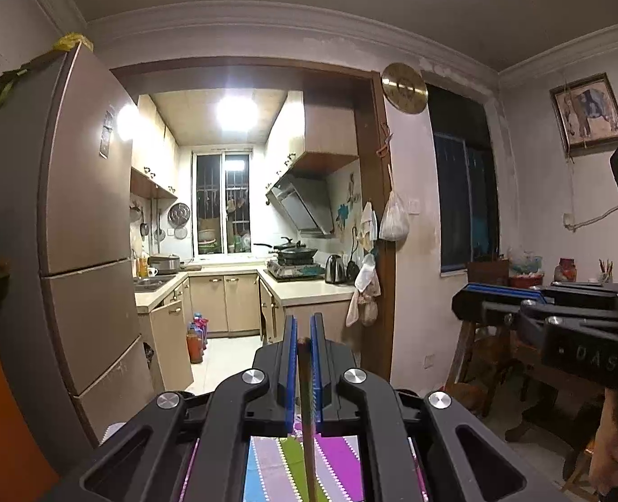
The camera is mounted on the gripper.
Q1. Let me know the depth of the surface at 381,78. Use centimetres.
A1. 139.7 cm

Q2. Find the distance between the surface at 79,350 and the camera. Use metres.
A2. 0.555 m

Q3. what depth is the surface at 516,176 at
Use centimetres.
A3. 179.6 cm

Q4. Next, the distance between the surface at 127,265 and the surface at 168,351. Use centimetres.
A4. 86.3 cm

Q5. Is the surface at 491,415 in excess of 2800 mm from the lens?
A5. No

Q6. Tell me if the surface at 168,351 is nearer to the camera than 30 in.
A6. No

